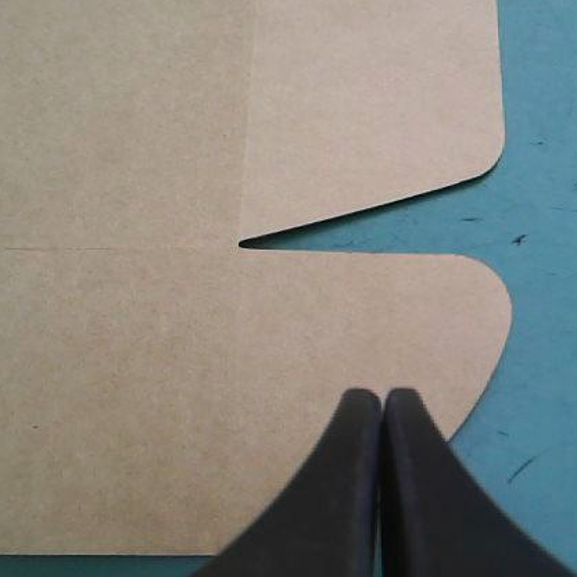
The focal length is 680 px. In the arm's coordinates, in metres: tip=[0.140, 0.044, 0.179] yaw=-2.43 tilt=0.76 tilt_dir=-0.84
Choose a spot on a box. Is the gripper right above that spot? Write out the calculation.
Box: pixel (138, 235)
Spot straight below the gripper: (380, 485)
Offset right in the picture ≈ -0.087 m
Offset up in the picture ≈ 0.084 m
Picture right, in the arm's axes = (cos(yaw), sin(yaw)) = (cos(-2.43), sin(-2.43)) = (-0.757, -0.653)
Picture up, in the arm's axes = (-sin(yaw), cos(yaw)) = (0.653, -0.757)
Move = offset right × picture right + offset up × picture up = -0.087 × (-0.757, -0.653) + 0.084 × (0.653, -0.757) = (0.121, -0.007) m
New position = tip + move = (0.140, 0.044) + (0.121, -0.007) = (0.261, 0.037) m
Length of the move = √(0.121² + (-0.007)²) = 0.121 m
Lined up (within 0.02 m)? 0.121 ≥ 0.02, so no
